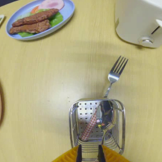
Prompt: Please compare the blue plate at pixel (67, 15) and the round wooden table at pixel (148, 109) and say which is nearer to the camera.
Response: Looking at the blue plate at pixel (67, 15) and the round wooden table at pixel (148, 109), what sits nearer the lens is the round wooden table.

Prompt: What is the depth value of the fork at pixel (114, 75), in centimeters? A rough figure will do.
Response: The photo places the fork at pixel (114, 75) at a depth of 25 cm.

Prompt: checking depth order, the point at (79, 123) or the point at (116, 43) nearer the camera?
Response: The nearer to the camera, of the point at (79, 123) and the point at (116, 43), is the point at (79, 123).

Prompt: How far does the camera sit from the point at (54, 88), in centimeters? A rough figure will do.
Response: The camera sees the point at (54, 88) at a depth of 26 cm.

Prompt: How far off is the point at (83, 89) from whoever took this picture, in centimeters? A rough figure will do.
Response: The point at (83, 89) appears at a camera distance of 26 cm.

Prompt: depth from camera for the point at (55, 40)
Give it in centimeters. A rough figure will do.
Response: The photo places the point at (55, 40) at a depth of 29 cm.

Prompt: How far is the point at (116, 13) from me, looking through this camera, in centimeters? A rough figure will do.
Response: The distance from the camera to the point at (116, 13) is 25 cm.

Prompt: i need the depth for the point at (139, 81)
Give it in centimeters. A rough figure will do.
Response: The depth at the point at (139, 81) is 25 cm.

